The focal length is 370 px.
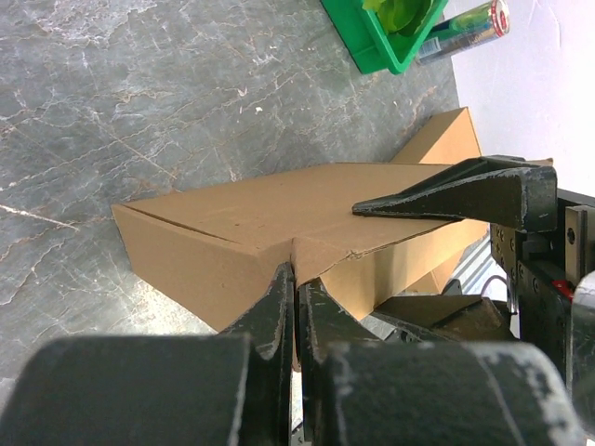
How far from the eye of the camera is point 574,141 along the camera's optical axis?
0.658 meters

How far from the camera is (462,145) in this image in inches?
22.88

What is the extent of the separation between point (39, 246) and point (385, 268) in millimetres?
240

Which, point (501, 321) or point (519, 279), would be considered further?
point (501, 321)

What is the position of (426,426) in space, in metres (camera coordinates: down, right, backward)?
(0.016, 0.010, -0.029)

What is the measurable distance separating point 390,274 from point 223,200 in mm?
134

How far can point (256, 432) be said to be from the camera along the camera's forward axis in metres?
0.045

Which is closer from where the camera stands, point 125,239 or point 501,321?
point 501,321

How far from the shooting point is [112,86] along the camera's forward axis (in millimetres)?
291

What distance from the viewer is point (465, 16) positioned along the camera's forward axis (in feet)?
1.771

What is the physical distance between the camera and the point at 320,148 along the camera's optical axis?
1.481ft

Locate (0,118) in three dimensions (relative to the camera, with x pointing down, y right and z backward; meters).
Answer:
(-0.071, -0.204, -0.244)

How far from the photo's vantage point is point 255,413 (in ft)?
0.143

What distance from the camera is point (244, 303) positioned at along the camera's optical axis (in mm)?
174

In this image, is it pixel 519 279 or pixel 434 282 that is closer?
pixel 519 279

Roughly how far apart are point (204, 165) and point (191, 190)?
30 millimetres

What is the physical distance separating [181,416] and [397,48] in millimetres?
557
